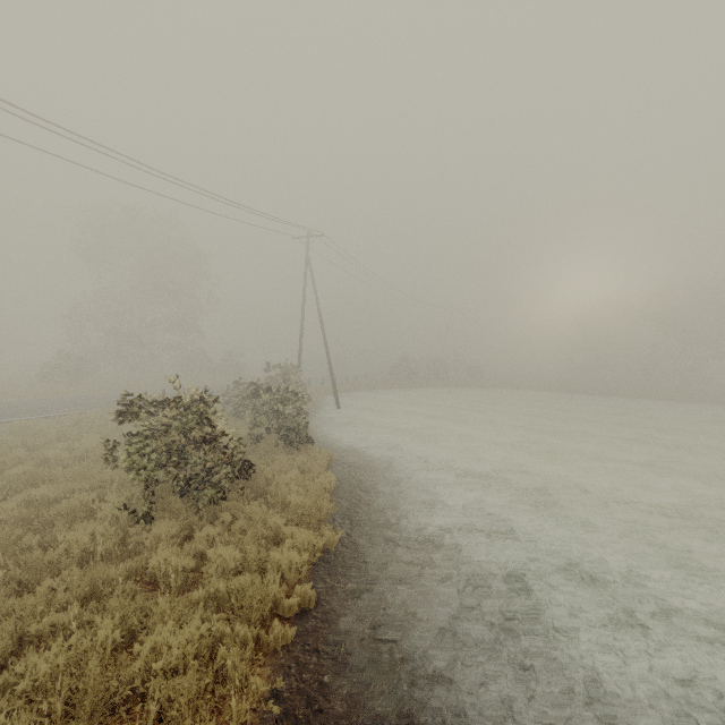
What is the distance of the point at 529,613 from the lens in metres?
5.64

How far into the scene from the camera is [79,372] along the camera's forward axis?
106 ft

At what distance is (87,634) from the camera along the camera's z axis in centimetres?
439

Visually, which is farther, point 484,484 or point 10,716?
point 484,484

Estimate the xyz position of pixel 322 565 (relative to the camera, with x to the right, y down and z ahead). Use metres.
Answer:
(-0.72, 3.65, 6.51)

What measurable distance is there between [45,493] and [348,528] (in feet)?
23.0

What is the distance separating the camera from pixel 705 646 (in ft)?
17.0

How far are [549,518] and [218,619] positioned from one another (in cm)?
793

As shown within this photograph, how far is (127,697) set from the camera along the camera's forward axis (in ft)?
12.6

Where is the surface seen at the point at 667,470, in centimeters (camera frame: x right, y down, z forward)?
(1195, 423, 1419)

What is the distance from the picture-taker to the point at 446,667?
4.55 metres

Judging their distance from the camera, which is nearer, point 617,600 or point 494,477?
point 617,600

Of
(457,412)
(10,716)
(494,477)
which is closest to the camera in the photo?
(10,716)

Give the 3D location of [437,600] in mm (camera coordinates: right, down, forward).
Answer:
(1201, 3803, 5781)

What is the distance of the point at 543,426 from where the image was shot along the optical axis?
73.0ft

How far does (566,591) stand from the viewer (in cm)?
623

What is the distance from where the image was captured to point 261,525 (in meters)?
6.89

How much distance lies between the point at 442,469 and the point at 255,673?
921 cm

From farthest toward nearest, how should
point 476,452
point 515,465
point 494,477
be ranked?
point 476,452 → point 515,465 → point 494,477

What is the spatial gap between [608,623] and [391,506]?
4.78m

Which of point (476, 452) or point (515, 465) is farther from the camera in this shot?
point (476, 452)
